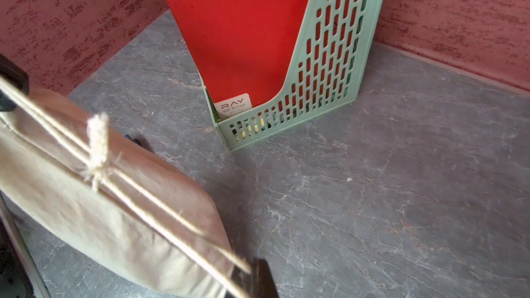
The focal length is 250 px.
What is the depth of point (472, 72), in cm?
46.6
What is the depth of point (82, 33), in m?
0.651
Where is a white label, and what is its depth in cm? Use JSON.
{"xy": [234, 106], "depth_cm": 41.4}
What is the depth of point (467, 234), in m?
0.333
